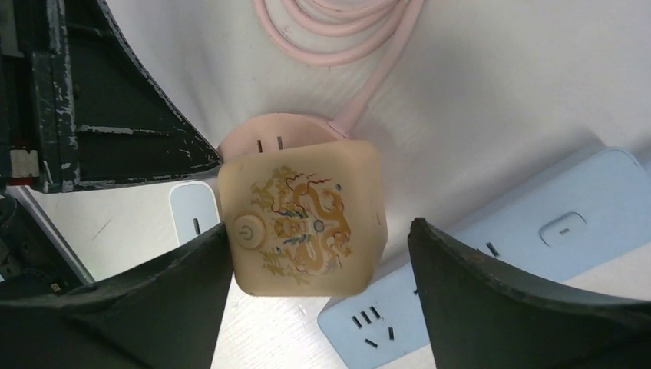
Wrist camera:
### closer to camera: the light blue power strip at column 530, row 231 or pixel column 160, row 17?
the light blue power strip at column 530, row 231

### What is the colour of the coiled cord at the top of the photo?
The coiled cord is pink.

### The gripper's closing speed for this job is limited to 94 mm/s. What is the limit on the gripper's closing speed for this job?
94 mm/s

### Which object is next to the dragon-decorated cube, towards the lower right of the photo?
A power strip is next to the dragon-decorated cube.

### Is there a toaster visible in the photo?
No, there is no toaster visible in the photo.

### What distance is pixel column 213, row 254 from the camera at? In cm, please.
11.9 cm

